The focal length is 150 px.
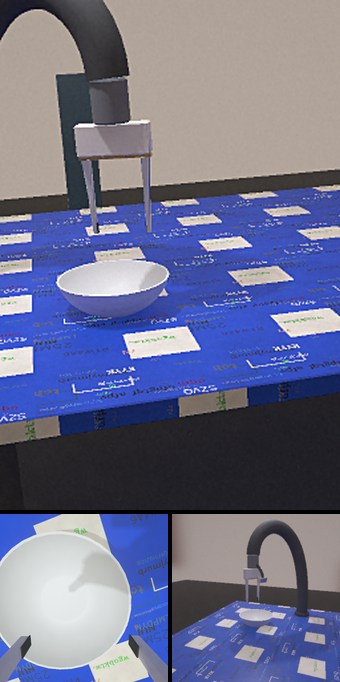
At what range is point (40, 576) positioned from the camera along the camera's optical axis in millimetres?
223

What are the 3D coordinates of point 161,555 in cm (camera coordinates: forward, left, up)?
(23.4, -12.1, 6.7)

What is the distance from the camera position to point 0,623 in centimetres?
19.3

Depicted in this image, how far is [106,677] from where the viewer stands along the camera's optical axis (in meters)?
0.273

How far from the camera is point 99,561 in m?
0.198

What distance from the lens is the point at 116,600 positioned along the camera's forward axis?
0.211m

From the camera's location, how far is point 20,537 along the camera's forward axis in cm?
21.8

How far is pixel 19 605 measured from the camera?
21.8cm

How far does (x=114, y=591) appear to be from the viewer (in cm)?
20.9

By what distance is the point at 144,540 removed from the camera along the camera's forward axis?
0.747ft

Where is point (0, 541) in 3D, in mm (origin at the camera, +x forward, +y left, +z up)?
(217, 126, 86)
